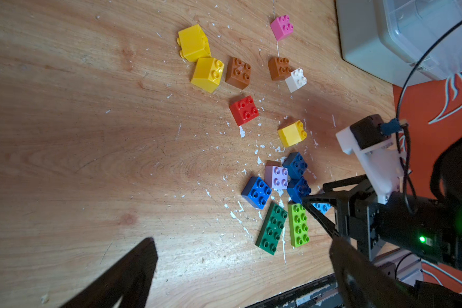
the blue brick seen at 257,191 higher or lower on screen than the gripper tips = Higher.
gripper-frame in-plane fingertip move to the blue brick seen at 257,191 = 0.023 m right / 0.079 m down.
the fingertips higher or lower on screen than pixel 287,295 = Higher.
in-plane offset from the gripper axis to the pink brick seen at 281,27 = 0.075 m right / 0.125 m up.
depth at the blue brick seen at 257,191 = 0.251 m.
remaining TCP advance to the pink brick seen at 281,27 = 0.320 m.
